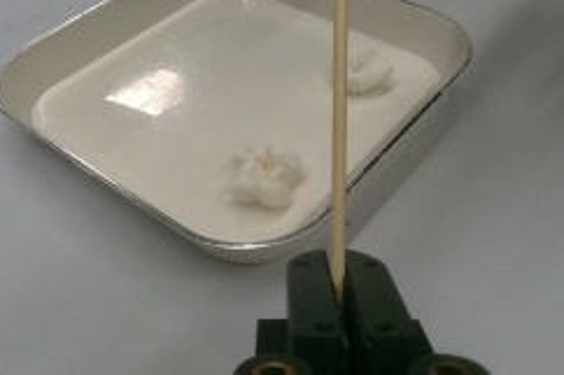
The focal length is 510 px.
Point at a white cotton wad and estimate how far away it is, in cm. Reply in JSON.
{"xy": [266, 175], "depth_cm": 17.1}
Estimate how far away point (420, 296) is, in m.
0.157
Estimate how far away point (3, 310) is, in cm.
15.7
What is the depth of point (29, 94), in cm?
20.7
